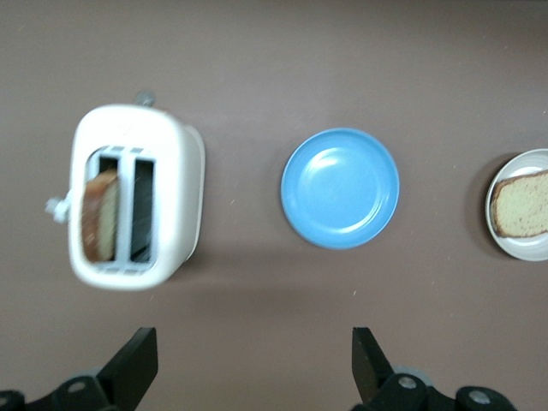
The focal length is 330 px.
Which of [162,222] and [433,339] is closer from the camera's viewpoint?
[162,222]

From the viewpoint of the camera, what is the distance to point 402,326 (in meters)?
0.603

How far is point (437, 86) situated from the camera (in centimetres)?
56.8

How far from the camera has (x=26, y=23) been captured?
509 millimetres

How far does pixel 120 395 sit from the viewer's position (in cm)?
11.6

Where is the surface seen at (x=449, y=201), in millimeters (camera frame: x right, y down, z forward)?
(307, -13, 588)

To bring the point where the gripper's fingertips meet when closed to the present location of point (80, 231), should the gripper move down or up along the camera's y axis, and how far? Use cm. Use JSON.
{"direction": "up", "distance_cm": 3.8}

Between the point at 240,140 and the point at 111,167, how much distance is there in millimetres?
213

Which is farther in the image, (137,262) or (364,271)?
(364,271)

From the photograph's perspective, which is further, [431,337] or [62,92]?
[431,337]

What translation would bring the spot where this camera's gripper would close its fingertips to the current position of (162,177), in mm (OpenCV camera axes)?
(-124, -99, 224)

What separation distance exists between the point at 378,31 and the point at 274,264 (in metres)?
0.431

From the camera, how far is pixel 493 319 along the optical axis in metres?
0.616

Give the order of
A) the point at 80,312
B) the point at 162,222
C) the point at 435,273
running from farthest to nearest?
1. the point at 435,273
2. the point at 80,312
3. the point at 162,222

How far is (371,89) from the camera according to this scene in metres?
0.560

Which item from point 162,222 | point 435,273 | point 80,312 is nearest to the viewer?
point 162,222

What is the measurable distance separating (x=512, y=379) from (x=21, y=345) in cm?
88.9

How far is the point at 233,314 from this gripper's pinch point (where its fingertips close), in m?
0.435

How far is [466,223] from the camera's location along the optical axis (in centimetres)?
59.5

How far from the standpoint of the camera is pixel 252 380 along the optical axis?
1.937 feet

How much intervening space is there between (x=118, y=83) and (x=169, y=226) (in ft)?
0.939

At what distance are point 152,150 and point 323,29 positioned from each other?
356 millimetres

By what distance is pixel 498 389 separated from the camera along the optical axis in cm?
63.0

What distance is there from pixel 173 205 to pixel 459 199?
0.490 m

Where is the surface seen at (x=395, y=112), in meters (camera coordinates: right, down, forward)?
(0.203, -0.165, 0.567)

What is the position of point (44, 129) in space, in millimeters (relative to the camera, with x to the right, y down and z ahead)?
(-372, -127, 525)

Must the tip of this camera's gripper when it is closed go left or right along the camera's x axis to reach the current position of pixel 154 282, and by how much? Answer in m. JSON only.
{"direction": "left", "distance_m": 0.139}
